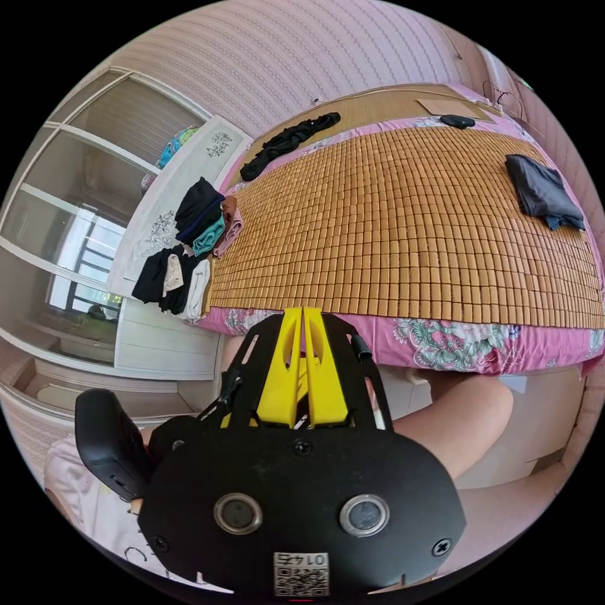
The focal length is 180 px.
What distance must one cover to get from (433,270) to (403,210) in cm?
19.4

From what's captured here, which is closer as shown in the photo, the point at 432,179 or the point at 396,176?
the point at 432,179

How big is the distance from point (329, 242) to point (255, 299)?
309 mm

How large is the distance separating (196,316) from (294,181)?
759 millimetres

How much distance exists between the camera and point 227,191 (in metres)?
1.11

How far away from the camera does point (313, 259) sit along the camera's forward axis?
0.51 metres

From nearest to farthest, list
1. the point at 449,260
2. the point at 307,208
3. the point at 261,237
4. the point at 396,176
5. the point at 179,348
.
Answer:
the point at 449,260 < the point at 396,176 < the point at 307,208 < the point at 261,237 < the point at 179,348

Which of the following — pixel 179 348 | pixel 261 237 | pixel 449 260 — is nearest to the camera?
pixel 449 260

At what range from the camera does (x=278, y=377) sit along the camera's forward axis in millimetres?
72

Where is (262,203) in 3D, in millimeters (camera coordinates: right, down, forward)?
(-198, -515, 759)

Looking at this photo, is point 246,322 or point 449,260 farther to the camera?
point 246,322

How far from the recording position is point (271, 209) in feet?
2.29

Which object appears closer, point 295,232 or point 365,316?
point 365,316

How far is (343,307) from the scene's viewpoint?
0.42 m

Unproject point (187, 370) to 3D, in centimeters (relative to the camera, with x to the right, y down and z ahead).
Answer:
(-94.1, 49.0, 121.1)

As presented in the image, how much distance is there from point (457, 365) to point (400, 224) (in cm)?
36.0

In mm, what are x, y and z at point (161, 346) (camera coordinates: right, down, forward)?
(-1053, 269, 1046)

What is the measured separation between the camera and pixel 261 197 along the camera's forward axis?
0.78 m

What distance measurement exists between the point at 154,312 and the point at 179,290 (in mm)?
589

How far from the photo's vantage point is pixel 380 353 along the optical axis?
14.35 inches

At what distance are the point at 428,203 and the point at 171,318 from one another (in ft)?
5.13

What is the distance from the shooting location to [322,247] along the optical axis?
1.647ft

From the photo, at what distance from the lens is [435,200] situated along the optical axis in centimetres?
34.3
